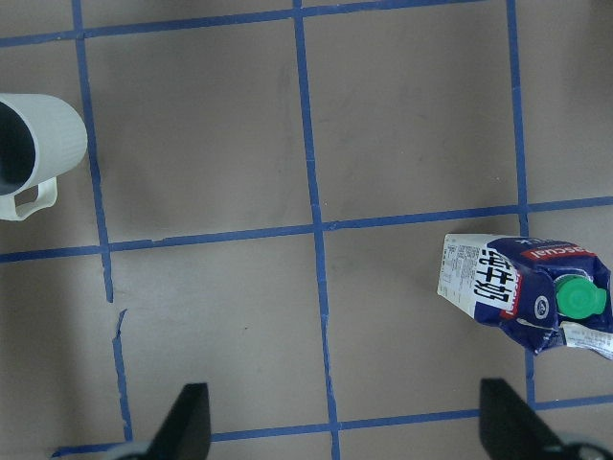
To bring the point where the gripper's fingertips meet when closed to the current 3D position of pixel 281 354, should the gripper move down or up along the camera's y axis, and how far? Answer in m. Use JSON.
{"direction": "down", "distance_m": 0.088}

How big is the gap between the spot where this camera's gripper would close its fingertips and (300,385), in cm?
38.7

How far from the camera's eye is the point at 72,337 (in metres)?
0.517

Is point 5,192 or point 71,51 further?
point 71,51

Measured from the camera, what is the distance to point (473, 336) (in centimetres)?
52.3

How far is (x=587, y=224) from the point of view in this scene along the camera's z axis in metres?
0.513

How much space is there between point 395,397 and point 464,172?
275mm

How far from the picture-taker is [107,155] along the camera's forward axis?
1.635 feet

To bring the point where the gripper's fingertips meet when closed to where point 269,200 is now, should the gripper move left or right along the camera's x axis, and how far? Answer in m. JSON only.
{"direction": "left", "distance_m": 0.056}

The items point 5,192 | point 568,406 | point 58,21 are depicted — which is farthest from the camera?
point 568,406

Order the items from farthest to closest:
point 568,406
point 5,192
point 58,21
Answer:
point 568,406
point 58,21
point 5,192

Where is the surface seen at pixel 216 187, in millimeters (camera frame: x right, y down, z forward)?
(-103, -48, 503)

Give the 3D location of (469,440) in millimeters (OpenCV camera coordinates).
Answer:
(194, 253, 534)

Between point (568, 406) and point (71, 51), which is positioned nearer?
point (71, 51)

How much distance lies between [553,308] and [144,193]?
417 millimetres

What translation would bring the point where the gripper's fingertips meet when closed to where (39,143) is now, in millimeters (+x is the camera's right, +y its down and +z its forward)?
(-239, -131, 215)

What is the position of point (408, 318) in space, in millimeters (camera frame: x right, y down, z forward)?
(117, 103, 520)

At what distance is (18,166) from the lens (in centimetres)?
43.0

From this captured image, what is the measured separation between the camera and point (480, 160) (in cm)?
50.5

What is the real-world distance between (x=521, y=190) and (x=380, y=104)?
18.8 cm

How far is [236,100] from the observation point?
0.495 meters

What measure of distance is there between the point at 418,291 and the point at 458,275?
73 millimetres

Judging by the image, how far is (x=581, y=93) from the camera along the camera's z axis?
0.499 metres

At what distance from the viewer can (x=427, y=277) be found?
0.516 metres

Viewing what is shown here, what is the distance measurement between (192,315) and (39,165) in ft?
0.746

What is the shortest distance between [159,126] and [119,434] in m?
0.366

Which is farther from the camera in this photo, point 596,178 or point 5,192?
point 596,178
